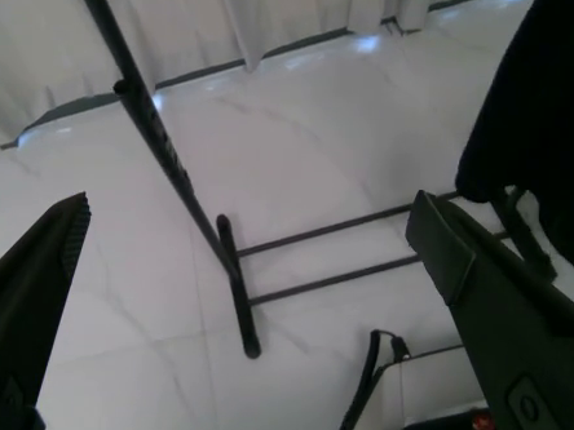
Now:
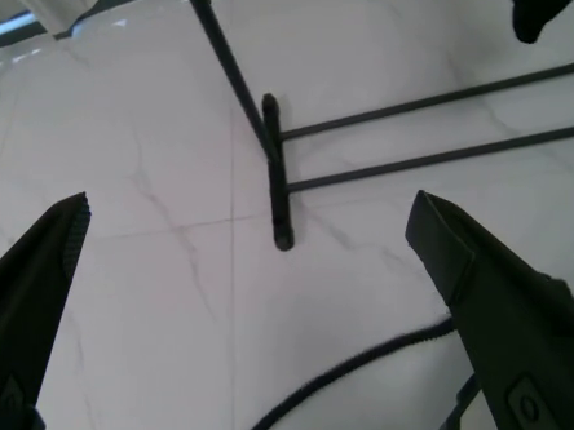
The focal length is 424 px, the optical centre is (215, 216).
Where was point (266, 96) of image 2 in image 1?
[220, 216]
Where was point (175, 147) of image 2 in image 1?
[141, 263]
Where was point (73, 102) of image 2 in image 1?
[29, 215]
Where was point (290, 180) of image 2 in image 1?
[250, 293]
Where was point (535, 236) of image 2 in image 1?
[442, 335]
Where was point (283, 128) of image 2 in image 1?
[238, 247]
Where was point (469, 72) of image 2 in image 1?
[380, 196]
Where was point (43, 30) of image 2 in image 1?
out of view
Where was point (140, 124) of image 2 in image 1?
[103, 239]
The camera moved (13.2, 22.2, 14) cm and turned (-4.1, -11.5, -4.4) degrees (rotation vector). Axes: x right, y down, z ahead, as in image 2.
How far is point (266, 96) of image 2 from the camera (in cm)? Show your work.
Match in image 1: (220, 216)
Lens distortion: small
Without the rotation = (220, 216) rotated by (4.1, 11.5, 4.4) degrees = (308, 189)
Parallax in y = 189 − 96 = 93 px
Pixels from centre = 189 − 216 = -27 px
Depth = (focal length × move down − pixels from centre × move ahead) / parallax = (424 × 22.2 − (-27) × 14) / 93 = (9412.8 − (-378)) / 93 = 9790.8 / 93 = 105.3 cm
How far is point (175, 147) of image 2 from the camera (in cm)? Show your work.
Match in image 1: (141, 263)
Lens distortion: small
Without the rotation = (141, 263) rotated by (4.1, 11.5, 4.4) degrees = (225, 229)
Parallax in y = 229 − 147 = 82 px
Pixels from centre = 229 − 216 = 13 px
Depth = (focal length × move down − pixels from centre × move ahead) / parallax = (424 × 22.2 − 13 × 14) / 82 = (9412.8 − 182) / 82 = 9230.8 / 82 = 112.6 cm
